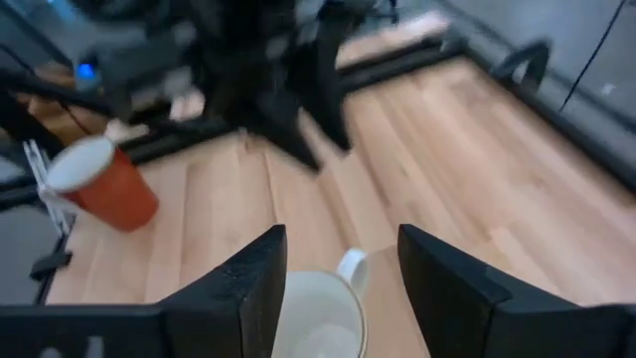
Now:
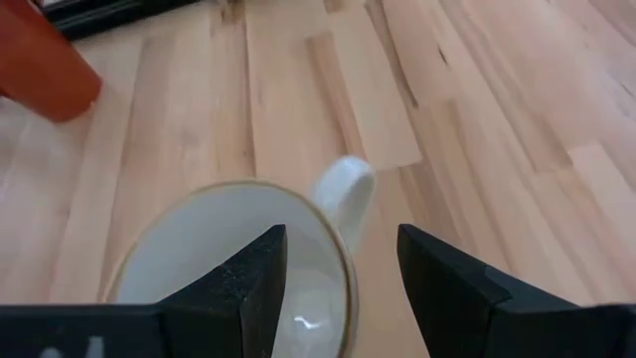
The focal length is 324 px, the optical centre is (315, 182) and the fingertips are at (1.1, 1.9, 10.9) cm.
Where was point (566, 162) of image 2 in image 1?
[488, 238]
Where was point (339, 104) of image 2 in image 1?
[338, 210]
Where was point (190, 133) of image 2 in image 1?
[233, 236]
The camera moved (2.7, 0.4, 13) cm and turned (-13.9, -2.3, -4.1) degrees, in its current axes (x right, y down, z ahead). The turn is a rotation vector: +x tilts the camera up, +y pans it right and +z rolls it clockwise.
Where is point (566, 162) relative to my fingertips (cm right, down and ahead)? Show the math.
Match in image 1: (488, 238)
Lens distortion: small
Corrected for the turn = (488, 238) rotated by (13.9, 2.3, 4.1) degrees = (500, 172)
Parallax in x = 500 - 566 = -66 px
Pixels from centre = 500 - 315 = 185 px
Depth = (focal length * move right - pixels from centre * move ahead) / parallax = (324 * 2.7 - 185 * 13) / (-66) = (874.8 - 2405) / (-66) = -1530.2 / (-66) = 23.2 cm
Right of the camera ~ 18.3 cm
Down from the camera ~ -1.5 cm
Offset = (right, down, depth) - fingertips = (18.3, -1.5, 23.2) - (1.1, 1.9, 10.9) = (17.2, -3.4, 12.3) cm
If I closed now, would that point be between the fingertips? no
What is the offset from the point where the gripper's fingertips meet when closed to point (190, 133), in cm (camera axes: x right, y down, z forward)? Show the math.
Match in image 1: (233, 236)
Lens distortion: small
Corrected for the turn = (233, 236) rotated by (13.9, 2.3, 4.1) degrees = (247, 151)
Parallax in x = 247 - 190 = 57 px
Pixels from centre = 247 - 315 = -68 px
Depth = (focal length * move right - pixels from centre * move ahead) / parallax = (324 * 2.7 - (-68) * 13) / 57 = (874.8 - (-884)) / 57 = 1758.8 / 57 = 30.9 cm
Right of the camera = (x - centre x) * depth / focal length = (190 - 315) * 30.9 / 324 = -11.9 cm
Down from the camera = (y - centre y) * depth / focal length = (133 - 182) * 30.9 / 324 = -4.7 cm
Offset = (right, down, depth) - fingertips = (-11.9, -4.7, 30.9) - (1.1, 1.9, 10.9) = (-13.0, -6.6, 20.0) cm
If I closed now, would that point be between the fingertips? no
